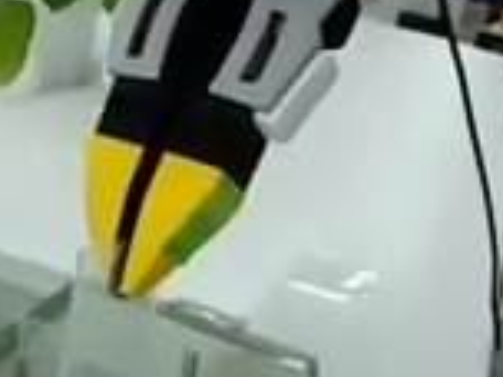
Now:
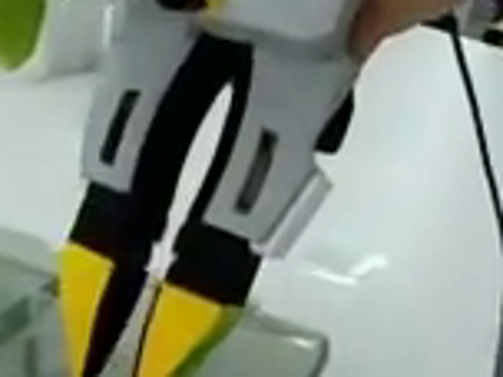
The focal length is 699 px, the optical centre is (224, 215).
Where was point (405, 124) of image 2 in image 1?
[398, 130]
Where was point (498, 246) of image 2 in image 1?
[490, 250]
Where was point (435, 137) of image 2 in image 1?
[428, 142]
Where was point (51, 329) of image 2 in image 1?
[40, 352]
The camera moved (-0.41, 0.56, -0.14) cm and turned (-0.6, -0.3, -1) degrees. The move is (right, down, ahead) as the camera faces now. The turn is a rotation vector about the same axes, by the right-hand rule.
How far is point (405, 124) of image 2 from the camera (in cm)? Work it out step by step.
Same point in image 1: (398, 130)
Lens distortion: too large to triangulate
Estimated depth ≈ 79.2 cm
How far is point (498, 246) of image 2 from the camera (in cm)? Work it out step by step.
Same point in image 1: (490, 250)
Lens distortion: too large to triangulate
Estimated depth ≈ 51.9 cm
